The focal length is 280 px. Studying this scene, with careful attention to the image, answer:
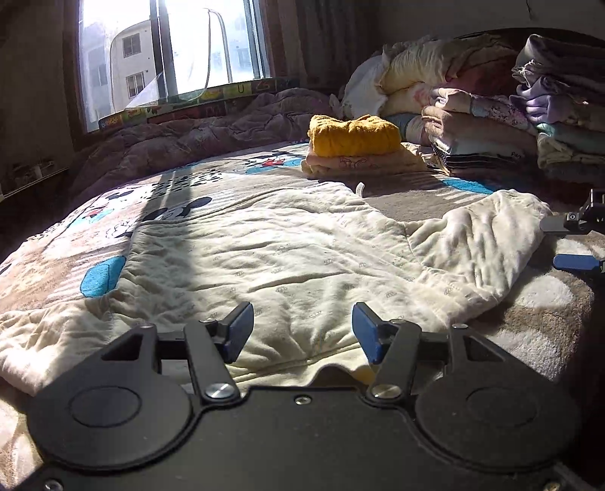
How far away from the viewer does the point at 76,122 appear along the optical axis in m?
1.274

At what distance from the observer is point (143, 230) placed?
13.84 inches

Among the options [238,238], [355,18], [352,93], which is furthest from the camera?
[355,18]

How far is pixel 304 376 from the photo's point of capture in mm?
155

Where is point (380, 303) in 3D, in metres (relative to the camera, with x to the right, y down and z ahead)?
(0.054, 0.042, 0.192)

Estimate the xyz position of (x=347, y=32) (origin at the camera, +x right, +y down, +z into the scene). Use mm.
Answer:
(301, -1479, 1551)

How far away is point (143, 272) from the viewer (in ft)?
0.841

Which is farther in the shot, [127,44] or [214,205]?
[127,44]

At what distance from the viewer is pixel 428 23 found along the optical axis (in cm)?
116.8

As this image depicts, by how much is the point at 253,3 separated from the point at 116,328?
210.8cm

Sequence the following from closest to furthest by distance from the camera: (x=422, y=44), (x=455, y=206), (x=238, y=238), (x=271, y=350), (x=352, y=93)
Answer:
(x=271, y=350) → (x=238, y=238) → (x=455, y=206) → (x=422, y=44) → (x=352, y=93)

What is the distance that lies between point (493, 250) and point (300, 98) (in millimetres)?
1537

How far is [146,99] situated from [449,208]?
5.950 feet

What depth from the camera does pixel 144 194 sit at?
78.8 cm

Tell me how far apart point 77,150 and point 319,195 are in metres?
1.882

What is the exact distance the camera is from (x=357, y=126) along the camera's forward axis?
522 millimetres

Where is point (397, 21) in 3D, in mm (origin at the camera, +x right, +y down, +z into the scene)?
(625, -1492, 1380)

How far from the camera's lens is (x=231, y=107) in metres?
1.603

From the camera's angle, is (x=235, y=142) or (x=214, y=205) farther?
(x=235, y=142)

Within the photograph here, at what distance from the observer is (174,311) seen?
20.7cm

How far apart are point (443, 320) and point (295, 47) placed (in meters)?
1.950

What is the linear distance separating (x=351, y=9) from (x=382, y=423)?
7.396ft

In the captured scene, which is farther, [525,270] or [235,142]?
[235,142]
